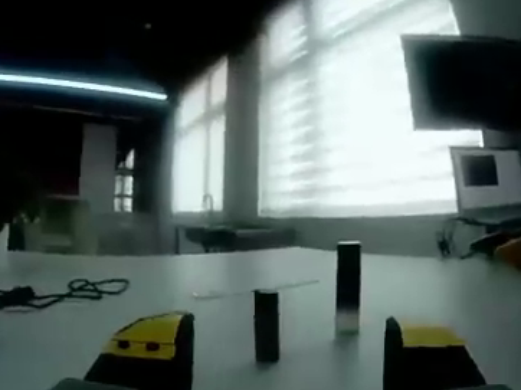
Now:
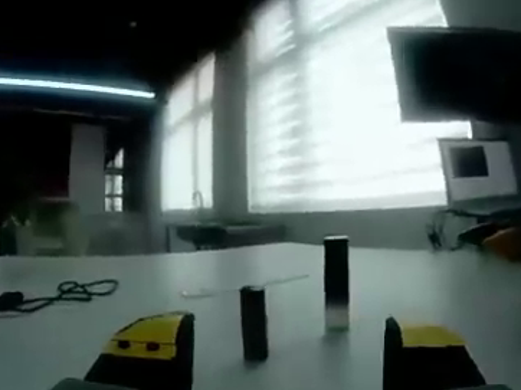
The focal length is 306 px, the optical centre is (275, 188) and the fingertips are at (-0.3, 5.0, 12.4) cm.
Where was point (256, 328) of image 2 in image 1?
[269, 331]
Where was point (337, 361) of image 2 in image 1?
[346, 365]
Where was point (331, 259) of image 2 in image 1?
[344, 264]
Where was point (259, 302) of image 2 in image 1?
[273, 306]
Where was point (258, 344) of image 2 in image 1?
[270, 347]
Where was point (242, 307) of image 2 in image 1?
[256, 309]
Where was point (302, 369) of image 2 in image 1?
[312, 371]
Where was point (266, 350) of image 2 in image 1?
[278, 353]
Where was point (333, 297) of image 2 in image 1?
[344, 301]
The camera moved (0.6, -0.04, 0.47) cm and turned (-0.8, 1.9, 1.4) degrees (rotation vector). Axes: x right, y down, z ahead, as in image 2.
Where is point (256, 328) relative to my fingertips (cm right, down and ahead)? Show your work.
Match in image 1: (269, 331)
Lens distortion: too large to triangulate
Estimated depth ≈ 29.1 cm
Right of the camera ≈ -1.9 cm
Down from the camera ≈ 14.4 cm
Offset = (right, down, depth) − fingertips = (-1.9, 14.4, 29.1) − (-0.3, 5.0, 12.4) = (-1.6, 9.4, 16.7) cm
Between the fingers? no
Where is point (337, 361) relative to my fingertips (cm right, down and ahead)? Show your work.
Match in image 1: (346, 365)
Lens distortion: too large to triangulate
Estimated depth ≈ 28.3 cm
Right of the camera ≈ 6.6 cm
Down from the camera ≈ 18.5 cm
Offset = (right, down, depth) − fingertips = (6.6, 18.5, 28.3) − (-0.3, 5.0, 12.4) = (6.9, 13.5, 15.9) cm
Between the fingers? no
